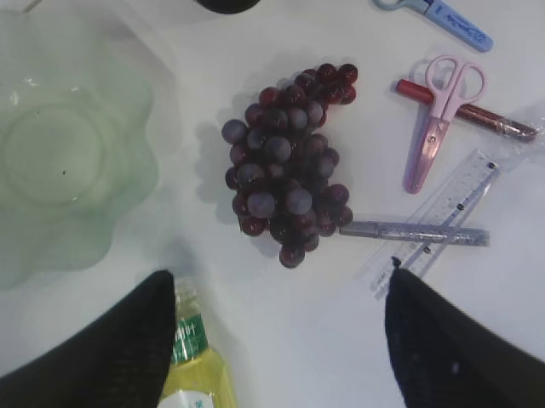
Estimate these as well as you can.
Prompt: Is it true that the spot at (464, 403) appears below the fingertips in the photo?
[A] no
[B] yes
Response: [B]

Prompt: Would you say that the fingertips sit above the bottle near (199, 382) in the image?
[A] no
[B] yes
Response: [B]

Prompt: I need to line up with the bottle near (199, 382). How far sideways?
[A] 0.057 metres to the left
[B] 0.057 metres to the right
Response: [A]

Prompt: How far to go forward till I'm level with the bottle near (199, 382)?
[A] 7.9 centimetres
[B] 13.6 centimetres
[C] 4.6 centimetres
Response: [B]

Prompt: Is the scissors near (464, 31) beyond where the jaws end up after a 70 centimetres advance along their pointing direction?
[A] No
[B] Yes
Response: [A]

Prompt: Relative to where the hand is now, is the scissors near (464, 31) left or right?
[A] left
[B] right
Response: [B]

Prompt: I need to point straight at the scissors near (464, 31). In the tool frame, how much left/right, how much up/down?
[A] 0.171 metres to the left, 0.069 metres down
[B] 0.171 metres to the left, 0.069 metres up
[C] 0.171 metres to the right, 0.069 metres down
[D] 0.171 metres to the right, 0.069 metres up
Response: [D]

